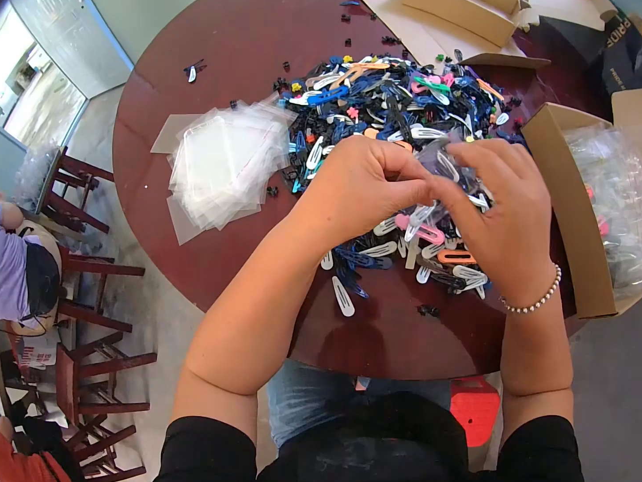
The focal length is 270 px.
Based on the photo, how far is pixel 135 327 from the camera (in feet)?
3.620

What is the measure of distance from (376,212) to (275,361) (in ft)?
0.601

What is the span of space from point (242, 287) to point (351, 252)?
0.438 ft

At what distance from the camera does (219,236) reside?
331 millimetres

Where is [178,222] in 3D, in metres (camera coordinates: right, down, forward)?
(-0.196, -0.027, 0.338)

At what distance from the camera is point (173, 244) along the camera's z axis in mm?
337

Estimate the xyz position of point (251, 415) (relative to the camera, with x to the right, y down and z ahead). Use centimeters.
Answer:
(-8.4, 19.6, 25.6)

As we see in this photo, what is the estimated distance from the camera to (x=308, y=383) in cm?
47.4

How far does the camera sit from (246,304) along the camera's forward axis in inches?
8.69

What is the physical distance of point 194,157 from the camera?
0.347m

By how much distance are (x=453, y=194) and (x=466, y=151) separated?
0.117ft

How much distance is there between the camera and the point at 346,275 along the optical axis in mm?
305

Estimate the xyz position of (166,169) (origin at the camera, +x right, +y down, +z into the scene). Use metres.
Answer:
(-0.241, -0.112, 0.363)

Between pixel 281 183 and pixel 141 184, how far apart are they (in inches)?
9.68

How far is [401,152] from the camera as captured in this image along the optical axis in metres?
0.199

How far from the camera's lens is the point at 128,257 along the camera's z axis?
1.136 meters
